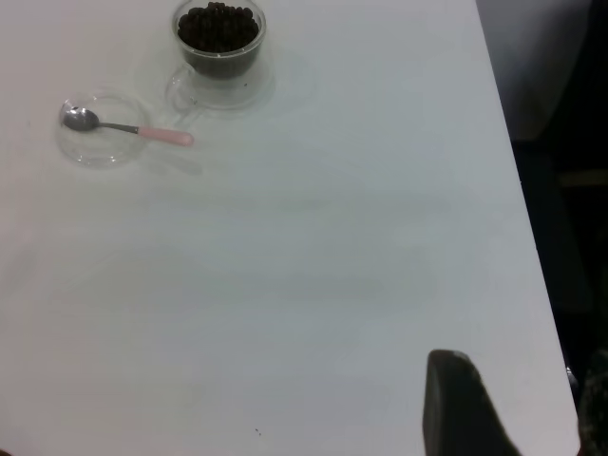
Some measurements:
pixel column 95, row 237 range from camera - 0.50 m
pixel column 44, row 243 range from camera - 0.50 m
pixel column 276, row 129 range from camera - 0.57 m
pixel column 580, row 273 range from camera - 0.75 m
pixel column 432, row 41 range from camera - 0.64 m
